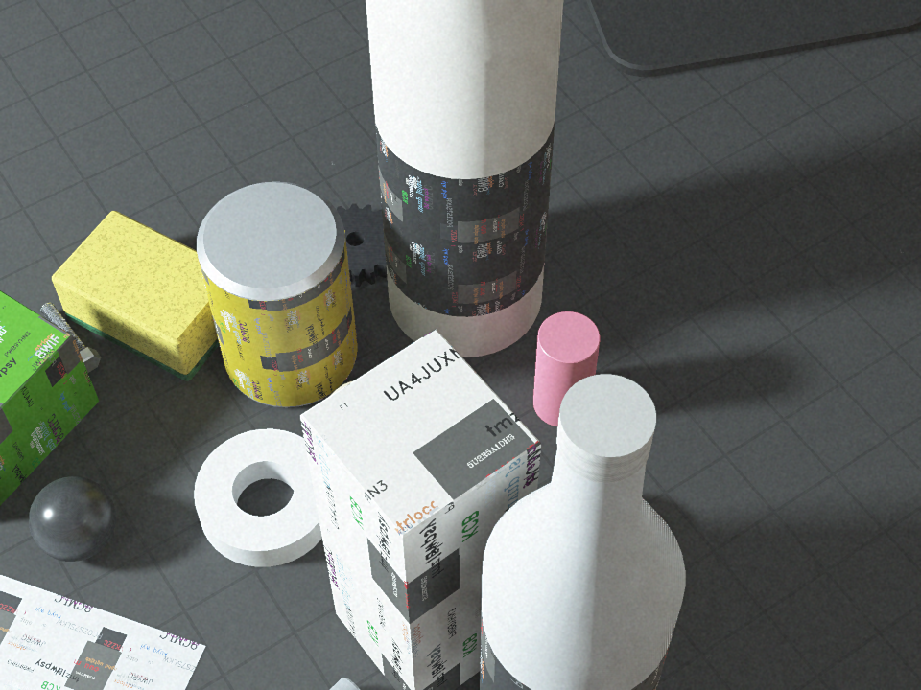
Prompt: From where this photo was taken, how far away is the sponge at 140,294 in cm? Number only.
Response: 81.2

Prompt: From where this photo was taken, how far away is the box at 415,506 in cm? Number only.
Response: 56.5

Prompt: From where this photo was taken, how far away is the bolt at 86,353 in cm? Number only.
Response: 82.3

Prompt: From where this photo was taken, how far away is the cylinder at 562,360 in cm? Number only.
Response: 75.7

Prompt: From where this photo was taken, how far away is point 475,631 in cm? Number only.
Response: 68.8

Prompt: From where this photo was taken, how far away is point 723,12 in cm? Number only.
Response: 96.8

